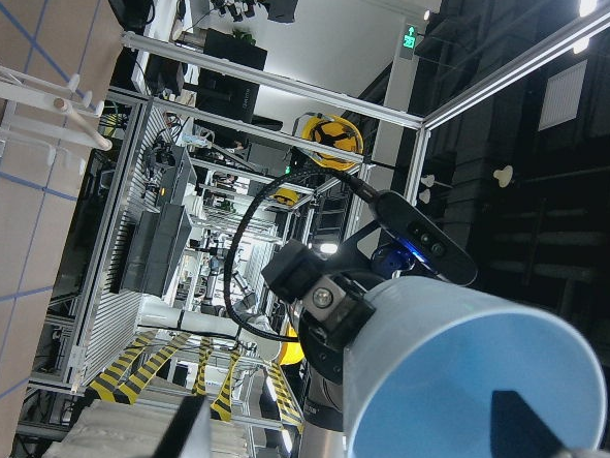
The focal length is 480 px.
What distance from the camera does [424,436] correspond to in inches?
7.73

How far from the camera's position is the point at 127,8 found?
1319 millimetres

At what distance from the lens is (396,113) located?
148.3 centimetres

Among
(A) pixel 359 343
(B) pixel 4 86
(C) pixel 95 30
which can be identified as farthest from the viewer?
(C) pixel 95 30

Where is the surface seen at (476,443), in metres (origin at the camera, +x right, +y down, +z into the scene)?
(0.067, 0.084, 0.186)

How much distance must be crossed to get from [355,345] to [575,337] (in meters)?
0.080

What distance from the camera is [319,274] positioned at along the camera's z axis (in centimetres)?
21.9

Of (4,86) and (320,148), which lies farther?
(320,148)

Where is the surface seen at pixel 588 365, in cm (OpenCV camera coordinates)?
(9.2, 4.4, 15.4)

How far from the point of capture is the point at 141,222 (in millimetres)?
2134

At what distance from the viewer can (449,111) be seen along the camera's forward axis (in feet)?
4.394

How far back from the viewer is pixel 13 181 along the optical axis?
3.006 ft

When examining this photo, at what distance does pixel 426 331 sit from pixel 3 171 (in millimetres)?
931

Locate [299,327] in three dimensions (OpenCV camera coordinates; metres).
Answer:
(-0.003, 0.060, 0.293)

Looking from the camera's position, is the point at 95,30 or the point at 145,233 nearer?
the point at 95,30

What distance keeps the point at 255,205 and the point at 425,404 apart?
7.14 inches

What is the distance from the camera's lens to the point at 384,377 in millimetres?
149

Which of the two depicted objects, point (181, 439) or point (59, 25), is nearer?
point (181, 439)

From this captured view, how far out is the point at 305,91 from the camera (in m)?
1.460

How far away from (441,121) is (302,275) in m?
1.297

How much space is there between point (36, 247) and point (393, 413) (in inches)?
43.73

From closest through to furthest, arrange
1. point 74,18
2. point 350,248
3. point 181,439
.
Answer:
point 181,439, point 350,248, point 74,18
